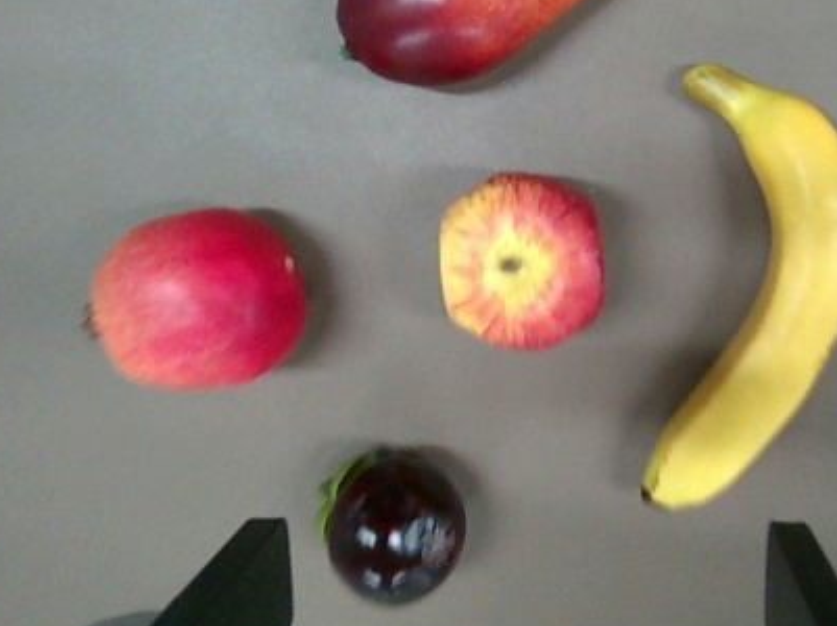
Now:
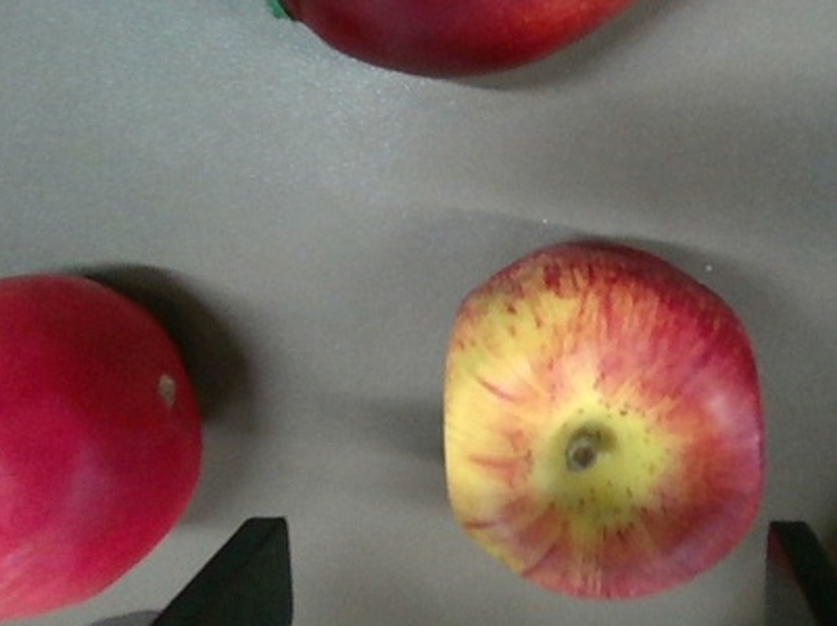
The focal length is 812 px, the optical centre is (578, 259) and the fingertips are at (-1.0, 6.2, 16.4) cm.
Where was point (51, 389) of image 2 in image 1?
[236, 254]
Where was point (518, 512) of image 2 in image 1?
[478, 295]
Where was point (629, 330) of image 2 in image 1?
[527, 200]
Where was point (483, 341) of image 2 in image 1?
[456, 211]
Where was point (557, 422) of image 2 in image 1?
[495, 248]
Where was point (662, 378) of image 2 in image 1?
[545, 222]
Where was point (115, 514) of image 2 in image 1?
[267, 325]
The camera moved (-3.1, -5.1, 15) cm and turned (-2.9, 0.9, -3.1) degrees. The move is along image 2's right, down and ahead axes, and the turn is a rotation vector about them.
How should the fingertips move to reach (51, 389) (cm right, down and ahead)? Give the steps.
Same point in image 1: (236, 254)
Lens distortion: small
Corrected for the turn = (236, 254) rotated by (2.9, -0.9, 3.1) degrees = (222, 194)
Shift in y = 194 - 389 = -195 px
Pixels from centre = 194 - 259 = -65 px
Depth = (focal length × move down - pixels from centre × move ahead) / shift = (812 × (-5.1) - (-65) × 15) / (-195) = (-4141.2 - (-975)) / (-195) = -3166.2 / (-195) = 16.2 cm
Right of the camera ≈ -10.7 cm
Down from the camera ≈ 2.6 cm
From the fingertips = (right, down, depth) - fingertips = (-10.7, 2.6, 16.2) - (-1.0, 6.2, 16.4) = (-9.7, -3.6, -0.2) cm
Between the fingers? no
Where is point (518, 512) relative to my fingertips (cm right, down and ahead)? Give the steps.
Same point in image 1: (478, 295)
Lens distortion: small
Corrected for the turn = (478, 295) rotated by (2.9, -0.9, 3.1) degrees = (464, 248)
Shift in y = 248 - 512 = -264 px
Pixels from centre = 248 - 259 = -11 px
Depth = (focal length × move down - pixels from centre × move ahead) / shift = (812 × (-5.1) - (-11) × 15) / (-264) = (-4141.2 - (-165)) / (-264) = -3976.2 / (-264) = 15.1 cm
Right of the camera = (x - centre x) × depth / focal length = (518 - 578) × 15.1 / 812 = -1.1 cm
Down from the camera = (y - centre y) × depth / focal length = (512 - 259) × 15.1 / 812 = 4.7 cm
From the fingertips = (right, down, depth) - fingertips = (-1.1, 4.7, 15.1) - (-1.0, 6.2, 16.4) = (-0.1, -1.5, -1.3) cm
Between the fingers? maybe
